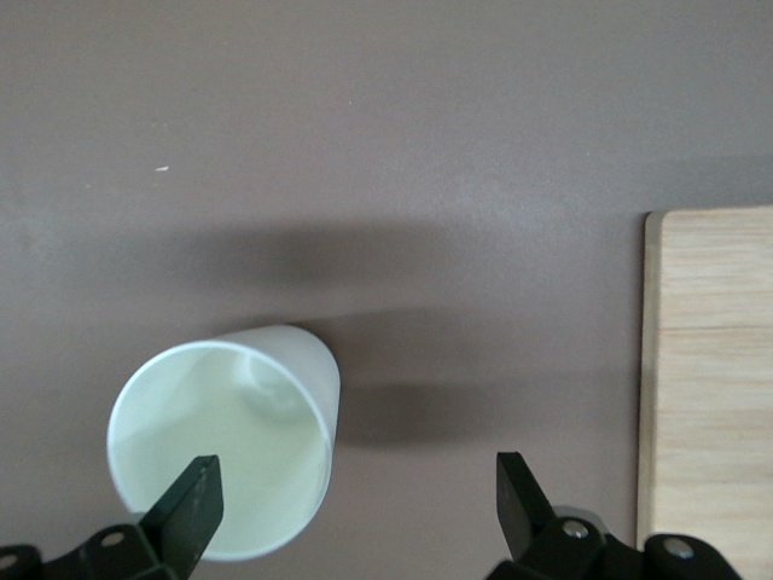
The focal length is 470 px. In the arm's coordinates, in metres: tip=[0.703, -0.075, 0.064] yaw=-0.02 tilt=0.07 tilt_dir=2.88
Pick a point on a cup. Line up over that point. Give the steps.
Cup: pixel (248, 398)
Where the gripper would land: (375, 400)
Gap right in the picture ≈ -0.064 m
Gap up in the picture ≈ 0.001 m
Picture right, in the arm's axes = (cos(yaw), sin(yaw)) = (cos(-0.02), sin(-0.02)) = (1.000, -0.020)
Picture up, in the arm's axes = (-sin(yaw), cos(yaw)) = (0.020, 1.000)
Move = gap right × picture right + gap up × picture up = -0.064 × (1.000, -0.020) + 0.001 × (0.020, 1.000) = (-0.064, 0.002) m
Target = tip + move = (0.703, -0.075) + (-0.064, 0.002) = (0.639, -0.073) m
Distance to move = √((-0.064)² + 0.002²) = 0.064 m
Lined up to begin with (within 0.02 m)? 0.064 ≥ 0.02, so no
